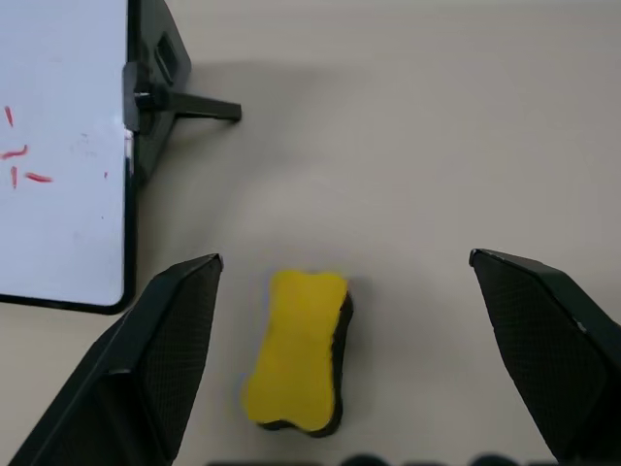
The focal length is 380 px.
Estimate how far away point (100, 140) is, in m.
0.184
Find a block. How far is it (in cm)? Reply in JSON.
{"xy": [296, 347], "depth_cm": 16.6}
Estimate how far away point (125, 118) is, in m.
0.179
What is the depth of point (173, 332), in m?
0.070
